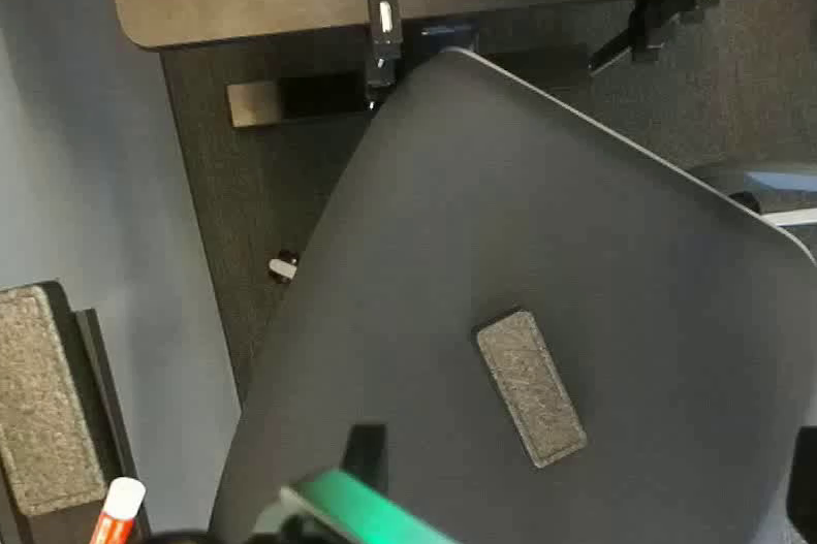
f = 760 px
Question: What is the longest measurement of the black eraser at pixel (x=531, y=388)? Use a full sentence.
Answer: In real life, the black eraser at pixel (x=531, y=388) is about 134 mm long.

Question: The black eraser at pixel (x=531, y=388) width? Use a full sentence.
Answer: Side to side, the width of the black eraser at pixel (x=531, y=388) is about 53 mm.

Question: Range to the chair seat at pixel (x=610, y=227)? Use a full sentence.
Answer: The chair seat at pixel (x=610, y=227) has a depth from the camera of 614 mm.

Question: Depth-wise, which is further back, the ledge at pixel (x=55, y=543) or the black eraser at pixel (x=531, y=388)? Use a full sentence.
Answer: In terms of distance to the camera, between the ledge at pixel (x=55, y=543) and the black eraser at pixel (x=531, y=388) the larger belongs to the black eraser.

